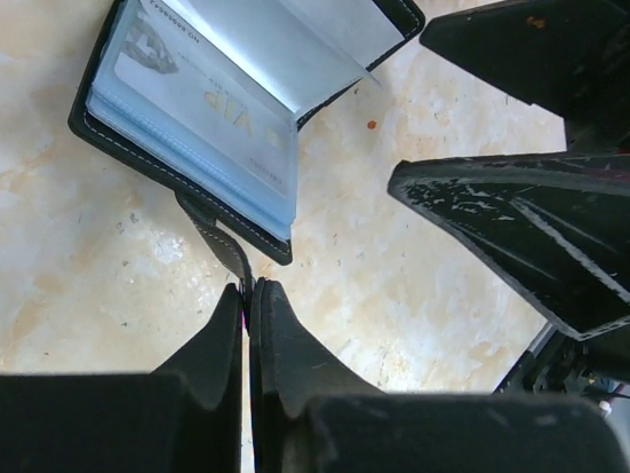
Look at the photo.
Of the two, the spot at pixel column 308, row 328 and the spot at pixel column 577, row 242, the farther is the spot at pixel column 308, row 328.
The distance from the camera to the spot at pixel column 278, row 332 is 10.5 cm.
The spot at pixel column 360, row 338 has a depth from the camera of 29.9 cm.
